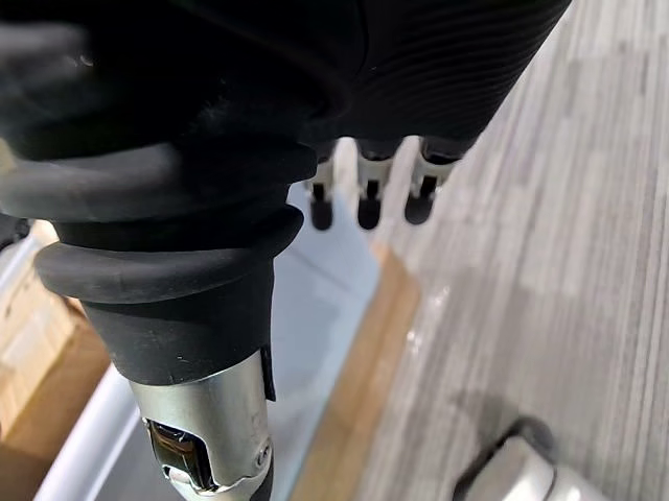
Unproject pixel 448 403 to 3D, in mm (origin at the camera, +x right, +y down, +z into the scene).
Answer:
(209, 235, 534)

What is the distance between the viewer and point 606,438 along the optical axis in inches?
16.62

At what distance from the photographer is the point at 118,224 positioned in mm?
47

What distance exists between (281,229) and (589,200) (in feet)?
2.304

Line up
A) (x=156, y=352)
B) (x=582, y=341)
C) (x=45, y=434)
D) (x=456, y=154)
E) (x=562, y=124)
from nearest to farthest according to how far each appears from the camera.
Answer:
(x=156, y=352), (x=456, y=154), (x=45, y=434), (x=582, y=341), (x=562, y=124)

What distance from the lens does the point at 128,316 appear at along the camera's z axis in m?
0.058

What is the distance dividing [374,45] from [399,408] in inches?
23.97

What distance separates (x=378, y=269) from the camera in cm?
48.6

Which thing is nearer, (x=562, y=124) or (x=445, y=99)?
(x=445, y=99)

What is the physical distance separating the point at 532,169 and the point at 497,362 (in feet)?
1.310

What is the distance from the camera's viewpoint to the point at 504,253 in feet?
1.953

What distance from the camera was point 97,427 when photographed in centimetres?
18.0

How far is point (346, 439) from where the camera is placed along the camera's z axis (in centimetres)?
50.8

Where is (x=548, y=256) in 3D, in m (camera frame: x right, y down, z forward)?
(0.394, -0.015, 0.556)

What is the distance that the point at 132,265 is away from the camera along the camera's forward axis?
49 millimetres

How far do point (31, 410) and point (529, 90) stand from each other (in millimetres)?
981

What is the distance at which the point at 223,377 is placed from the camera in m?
0.071

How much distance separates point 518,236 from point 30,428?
69.7 centimetres

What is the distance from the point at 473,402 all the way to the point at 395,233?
1.240 feet

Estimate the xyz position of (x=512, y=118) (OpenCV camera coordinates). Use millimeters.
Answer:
(427, -334, 715)

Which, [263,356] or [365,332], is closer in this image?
[263,356]

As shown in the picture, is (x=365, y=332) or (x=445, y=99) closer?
(x=445, y=99)

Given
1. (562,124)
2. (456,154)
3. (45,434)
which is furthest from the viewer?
(562,124)
